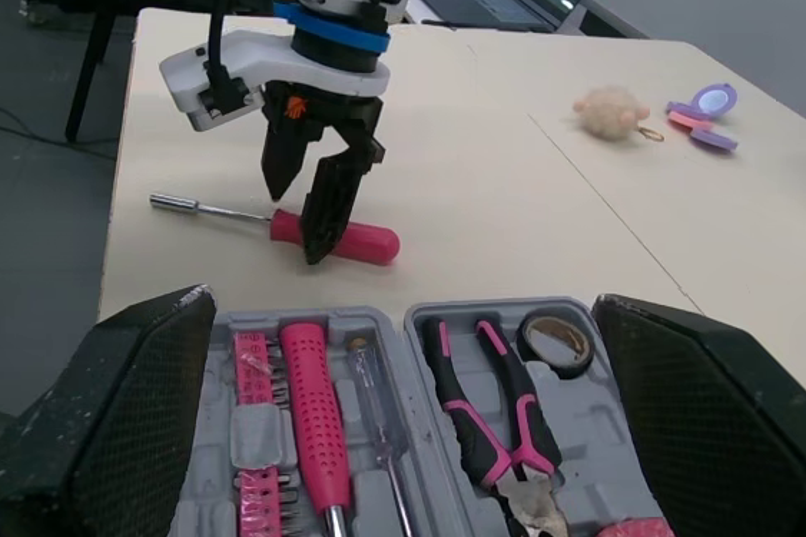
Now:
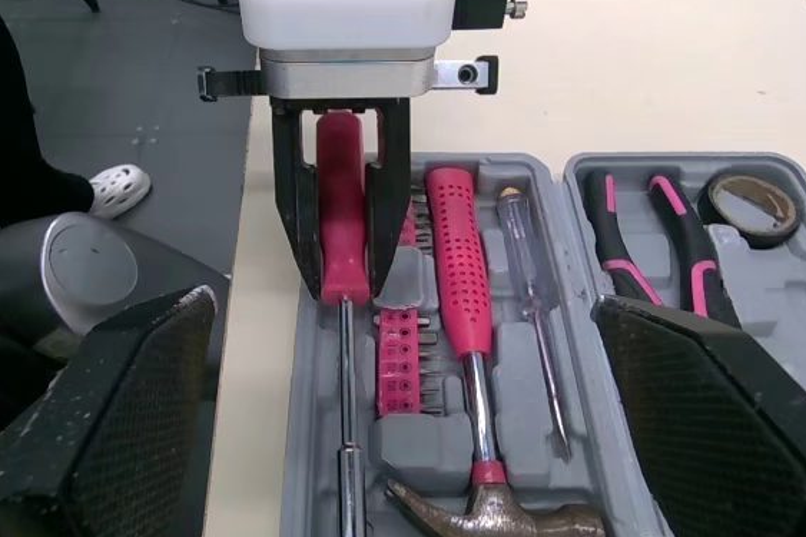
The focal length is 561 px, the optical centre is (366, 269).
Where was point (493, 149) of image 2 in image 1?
[339, 304]
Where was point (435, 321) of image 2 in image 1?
[295, 477]
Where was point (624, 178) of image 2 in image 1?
[455, 323]
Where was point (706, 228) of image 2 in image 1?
[524, 365]
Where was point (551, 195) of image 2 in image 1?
[394, 344]
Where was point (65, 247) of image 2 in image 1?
out of view
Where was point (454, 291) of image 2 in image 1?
[311, 445]
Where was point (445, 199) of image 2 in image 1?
[299, 354]
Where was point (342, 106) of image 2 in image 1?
hidden
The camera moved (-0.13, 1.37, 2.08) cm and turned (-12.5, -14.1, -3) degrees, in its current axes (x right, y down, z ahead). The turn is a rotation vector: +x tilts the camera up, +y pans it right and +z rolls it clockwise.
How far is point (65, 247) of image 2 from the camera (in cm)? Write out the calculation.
Match in image 1: out of view, so can't triangulate
Depth ≈ 32.3 cm
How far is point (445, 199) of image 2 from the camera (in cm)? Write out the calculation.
Match in image 1: (299, 354)
Lens distortion: small
Without the rotation = (299, 354) rotated by (12.5, 14.1, 3) degrees = (437, 230)
Parallax in y = 230 − 199 = 31 px
Pixels from centre = 230 − 269 = -39 px
Depth = (focal length × move down − pixels from centre × move ahead) / parallax = (561 × 1.37 − (-39) × 2.08) / 31 = (768.57 − (-81.12)) / 31 = 849.69 / 31 = 27.4 cm
